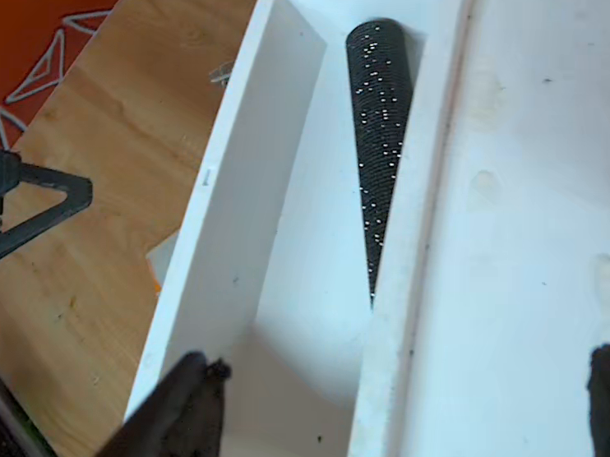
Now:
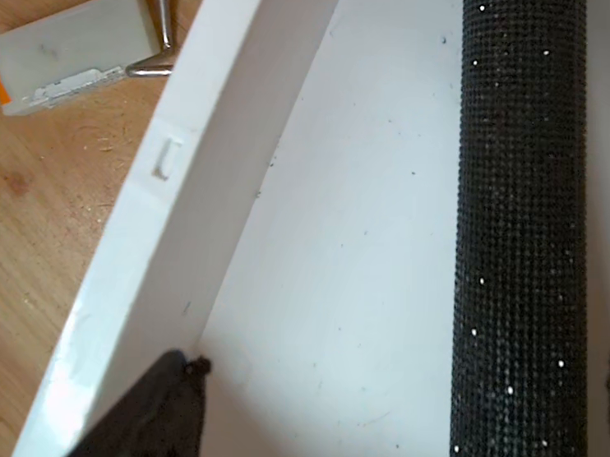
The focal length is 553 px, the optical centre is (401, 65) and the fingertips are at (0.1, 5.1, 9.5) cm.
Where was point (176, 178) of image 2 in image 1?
[211, 185]
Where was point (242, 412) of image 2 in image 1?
[278, 359]
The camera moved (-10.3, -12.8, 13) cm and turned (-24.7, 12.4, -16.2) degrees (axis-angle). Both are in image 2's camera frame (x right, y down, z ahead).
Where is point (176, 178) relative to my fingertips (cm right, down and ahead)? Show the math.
In image 1: (211, 185)
Lens distortion: small
With the camera's turn undone = (211, 185) rotated by (24.7, -12.4, 16.2) degrees = (63, -141)
Disparity in y = -141 − 178 = -319 px
Pixels from centre = -141 − 65 = -206 px
Depth = (focal length × move down − pixels from centre × move ahead) ÷ disparity = (553 × (-12.8) − (-206) × 13) ÷ (-319) = (-7078.4 − (-2678)) ÷ (-319) = -4400.4 ÷ (-319) = 13.8 cm
Right of the camera ≈ -5.6 cm
Down from the camera ≈ 2.6 cm
From the fingertips = (right, down, depth) − fingertips = (-5.6, 2.6, 13.8) − (0.1, 5.1, 9.5) = (-5.7, -2.5, 4.3) cm
Between the fingers? no
